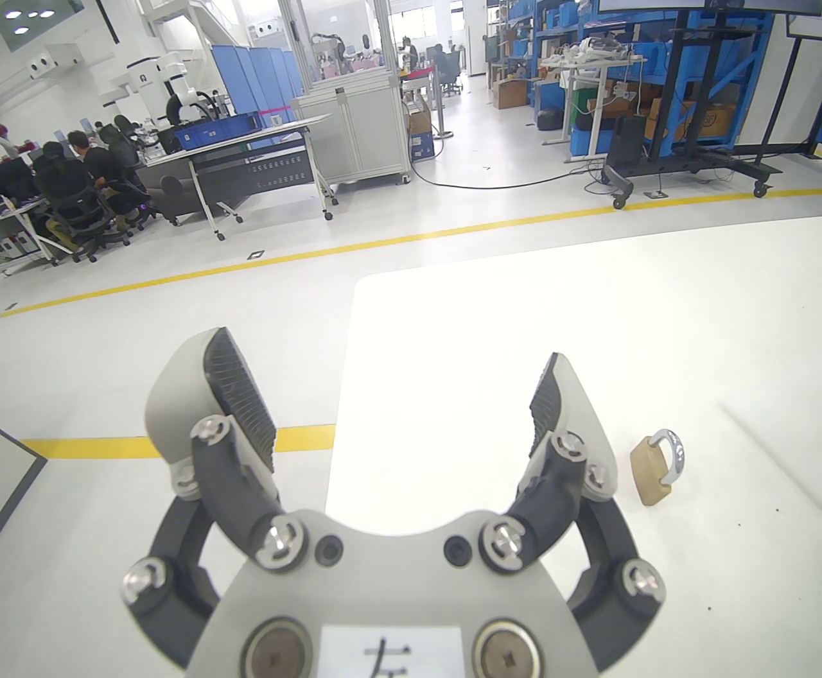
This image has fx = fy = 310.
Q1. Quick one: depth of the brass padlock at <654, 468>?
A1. 0.236 m

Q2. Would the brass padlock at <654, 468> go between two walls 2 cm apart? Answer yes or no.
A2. no

